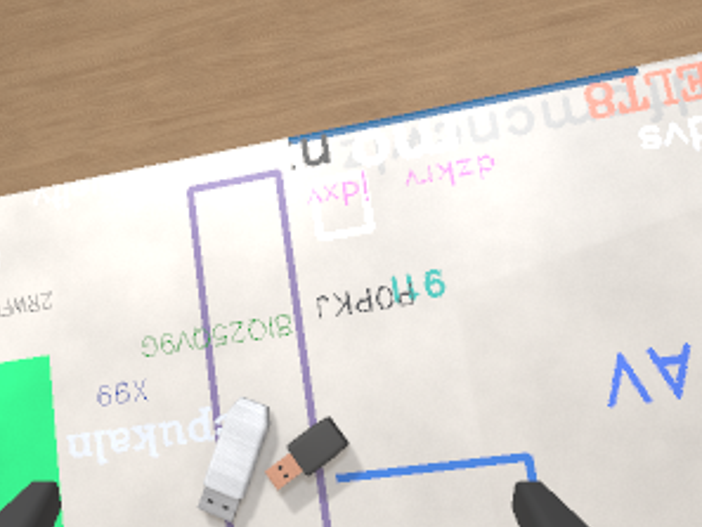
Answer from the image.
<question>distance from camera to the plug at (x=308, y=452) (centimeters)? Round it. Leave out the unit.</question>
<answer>25</answer>
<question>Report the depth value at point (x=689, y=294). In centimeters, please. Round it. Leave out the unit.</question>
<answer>26</answer>
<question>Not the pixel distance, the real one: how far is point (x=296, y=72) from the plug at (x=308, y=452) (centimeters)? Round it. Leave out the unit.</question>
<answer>111</answer>
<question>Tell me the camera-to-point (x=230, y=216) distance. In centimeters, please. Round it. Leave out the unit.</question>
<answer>28</answer>
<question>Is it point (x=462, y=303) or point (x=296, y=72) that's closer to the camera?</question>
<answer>point (x=462, y=303)</answer>
